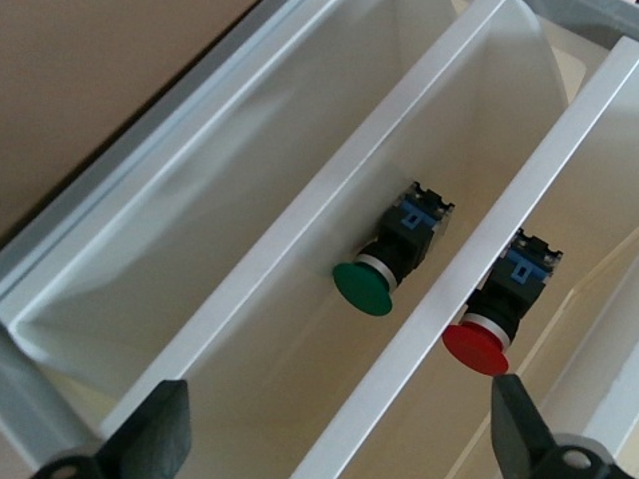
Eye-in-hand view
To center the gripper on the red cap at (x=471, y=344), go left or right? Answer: Right
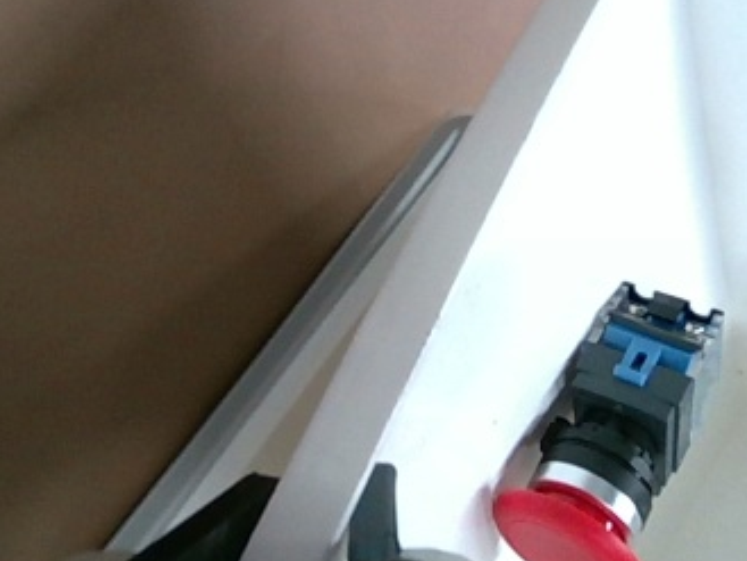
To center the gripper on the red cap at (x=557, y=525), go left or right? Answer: Right
